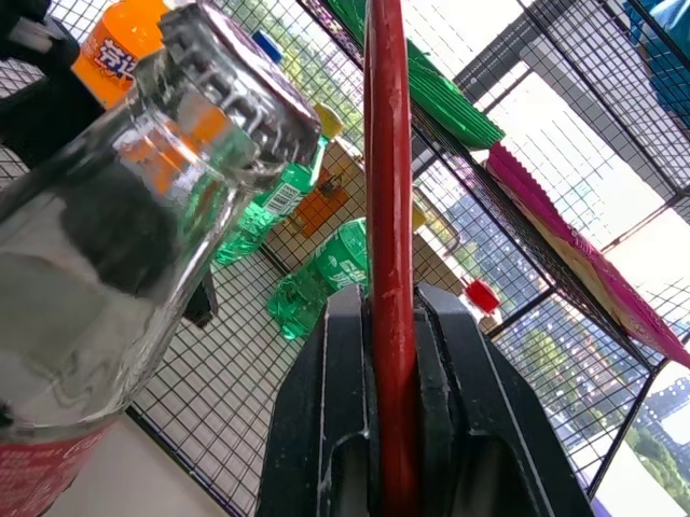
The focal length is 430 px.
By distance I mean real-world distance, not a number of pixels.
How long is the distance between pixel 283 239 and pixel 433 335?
0.390 metres

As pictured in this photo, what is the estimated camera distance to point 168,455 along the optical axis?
20.6 centimetres

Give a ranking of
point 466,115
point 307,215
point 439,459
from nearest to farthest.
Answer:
point 439,459 → point 466,115 → point 307,215

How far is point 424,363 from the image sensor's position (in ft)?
0.219

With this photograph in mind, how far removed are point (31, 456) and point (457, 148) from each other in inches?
8.68

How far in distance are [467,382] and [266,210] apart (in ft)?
0.951

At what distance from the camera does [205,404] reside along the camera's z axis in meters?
0.245

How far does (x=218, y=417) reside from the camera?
24.7 cm

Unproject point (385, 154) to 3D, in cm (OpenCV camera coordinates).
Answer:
(0.7, -1.7, 6.9)

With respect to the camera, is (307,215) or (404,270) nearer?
(404,270)

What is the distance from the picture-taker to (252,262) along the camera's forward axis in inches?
16.39

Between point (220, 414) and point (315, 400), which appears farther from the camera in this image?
point (220, 414)

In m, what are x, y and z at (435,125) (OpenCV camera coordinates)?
(0.051, -0.073, 0.237)

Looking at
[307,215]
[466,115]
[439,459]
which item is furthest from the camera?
[307,215]

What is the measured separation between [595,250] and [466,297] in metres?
0.164

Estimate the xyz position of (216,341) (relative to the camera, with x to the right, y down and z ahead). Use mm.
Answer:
(-87, 58, 294)

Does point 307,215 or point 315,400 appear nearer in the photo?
point 315,400

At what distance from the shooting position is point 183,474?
20.6 cm

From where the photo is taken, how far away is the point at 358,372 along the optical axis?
6.5 cm

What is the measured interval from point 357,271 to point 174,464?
0.183 m

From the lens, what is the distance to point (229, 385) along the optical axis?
0.273 m

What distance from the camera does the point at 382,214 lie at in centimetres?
6.8

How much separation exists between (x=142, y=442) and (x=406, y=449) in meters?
0.184
